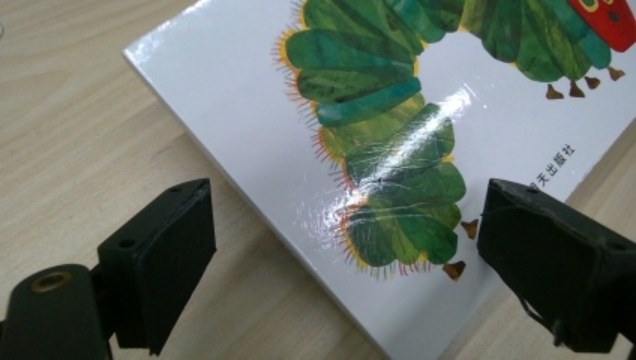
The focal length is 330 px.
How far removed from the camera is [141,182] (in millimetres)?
124

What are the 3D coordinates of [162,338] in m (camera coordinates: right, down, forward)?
(-0.033, 0.034, 0.069)

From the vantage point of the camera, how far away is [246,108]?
0.10 m

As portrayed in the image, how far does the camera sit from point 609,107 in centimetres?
12.1

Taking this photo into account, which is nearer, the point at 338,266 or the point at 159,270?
the point at 159,270

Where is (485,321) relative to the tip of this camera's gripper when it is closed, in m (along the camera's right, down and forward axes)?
(0.050, 0.043, 0.001)

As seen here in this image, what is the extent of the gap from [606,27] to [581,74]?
0.088 feet

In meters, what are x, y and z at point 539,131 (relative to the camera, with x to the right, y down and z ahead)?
(0.078, -0.017, 0.114)

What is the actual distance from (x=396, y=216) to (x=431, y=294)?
2.5 cm

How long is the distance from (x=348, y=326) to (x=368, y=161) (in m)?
0.06

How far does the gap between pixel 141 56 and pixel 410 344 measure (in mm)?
119

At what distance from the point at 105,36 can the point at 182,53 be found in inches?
3.09

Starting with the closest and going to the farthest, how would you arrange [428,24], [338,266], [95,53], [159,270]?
1. [159,270]
2. [338,266]
3. [428,24]
4. [95,53]

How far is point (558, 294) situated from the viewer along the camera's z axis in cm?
6.4

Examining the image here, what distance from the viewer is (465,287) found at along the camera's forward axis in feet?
0.32

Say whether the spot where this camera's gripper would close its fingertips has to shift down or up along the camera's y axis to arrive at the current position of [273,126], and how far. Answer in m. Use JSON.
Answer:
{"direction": "up", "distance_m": 0.024}

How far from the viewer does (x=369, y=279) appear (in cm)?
9.5

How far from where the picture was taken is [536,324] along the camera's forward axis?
0.381ft

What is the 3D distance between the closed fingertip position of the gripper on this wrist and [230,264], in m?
0.05

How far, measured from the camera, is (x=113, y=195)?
12.1 cm

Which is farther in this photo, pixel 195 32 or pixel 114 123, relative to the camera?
pixel 114 123

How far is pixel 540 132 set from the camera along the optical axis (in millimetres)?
114

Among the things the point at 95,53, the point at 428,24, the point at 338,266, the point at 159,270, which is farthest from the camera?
the point at 95,53

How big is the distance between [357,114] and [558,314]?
0.07 meters

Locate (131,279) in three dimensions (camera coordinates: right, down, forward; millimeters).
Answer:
(-36, 19, 62)

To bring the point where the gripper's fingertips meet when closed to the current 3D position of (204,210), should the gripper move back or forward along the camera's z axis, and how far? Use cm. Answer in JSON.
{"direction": "back", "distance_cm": 2.9}

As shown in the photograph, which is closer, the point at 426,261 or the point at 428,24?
the point at 426,261
